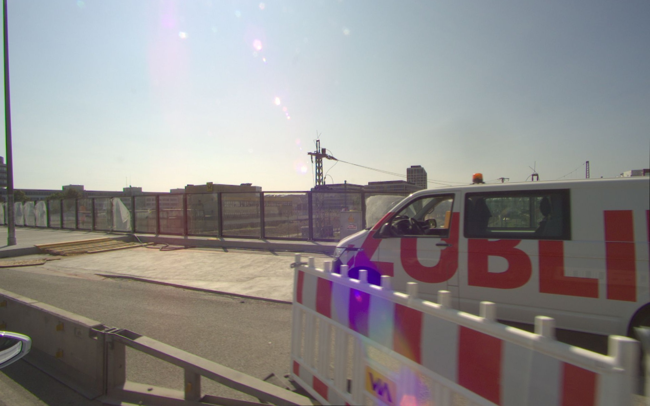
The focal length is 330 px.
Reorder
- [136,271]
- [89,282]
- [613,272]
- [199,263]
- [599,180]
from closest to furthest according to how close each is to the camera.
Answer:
[613,272]
[599,180]
[89,282]
[136,271]
[199,263]

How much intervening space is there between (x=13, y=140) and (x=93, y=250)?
218 inches

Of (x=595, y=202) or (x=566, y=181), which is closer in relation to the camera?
(x=595, y=202)

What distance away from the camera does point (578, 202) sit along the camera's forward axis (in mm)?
3747

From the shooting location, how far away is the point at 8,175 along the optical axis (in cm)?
1290

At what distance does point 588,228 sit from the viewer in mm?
3648

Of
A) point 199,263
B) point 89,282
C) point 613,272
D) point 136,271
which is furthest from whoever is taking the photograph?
point 199,263

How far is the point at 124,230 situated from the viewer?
679 inches

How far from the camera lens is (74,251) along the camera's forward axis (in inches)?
467

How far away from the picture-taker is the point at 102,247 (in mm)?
12733

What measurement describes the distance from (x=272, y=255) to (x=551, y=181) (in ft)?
27.8

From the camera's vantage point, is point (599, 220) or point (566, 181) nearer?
point (599, 220)

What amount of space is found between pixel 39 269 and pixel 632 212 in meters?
12.4

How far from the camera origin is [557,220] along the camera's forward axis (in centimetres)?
397

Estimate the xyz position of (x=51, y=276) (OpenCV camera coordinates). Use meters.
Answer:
(-6.29, 1.49, 7.63)

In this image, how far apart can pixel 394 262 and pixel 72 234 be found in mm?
17459

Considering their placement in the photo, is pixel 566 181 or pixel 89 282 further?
pixel 89 282

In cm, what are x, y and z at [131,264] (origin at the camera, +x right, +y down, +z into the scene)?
(-560, 154, 961)

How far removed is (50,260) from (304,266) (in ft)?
27.0

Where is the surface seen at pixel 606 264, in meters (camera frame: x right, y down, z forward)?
(2.97, 0.56, 3.51)

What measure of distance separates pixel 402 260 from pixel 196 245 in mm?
10708

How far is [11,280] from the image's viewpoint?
7.18 meters

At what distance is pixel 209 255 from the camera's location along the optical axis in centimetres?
1099
